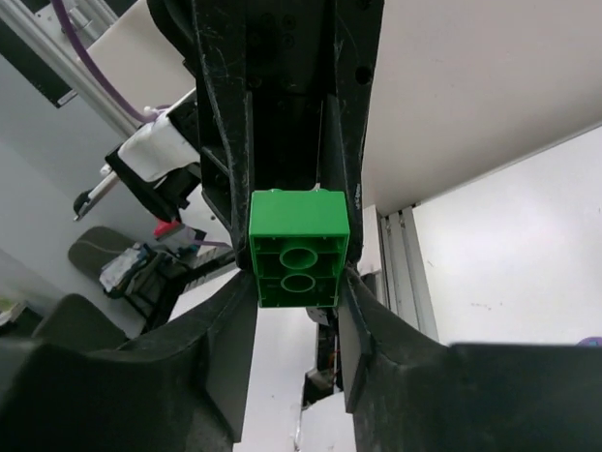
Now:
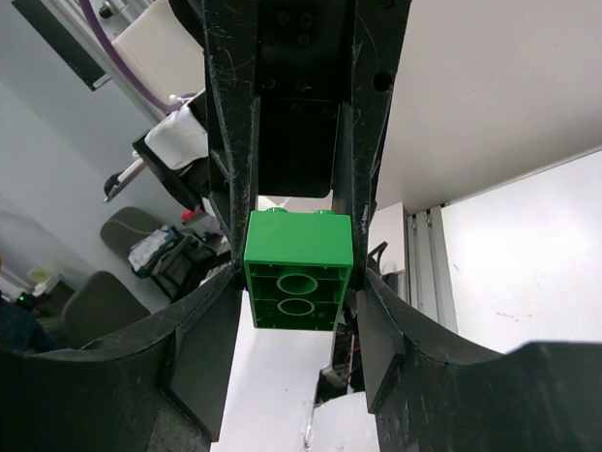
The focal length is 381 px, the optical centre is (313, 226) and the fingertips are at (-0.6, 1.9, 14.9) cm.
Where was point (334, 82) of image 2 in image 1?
[316, 80]
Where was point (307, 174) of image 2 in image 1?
[293, 170]
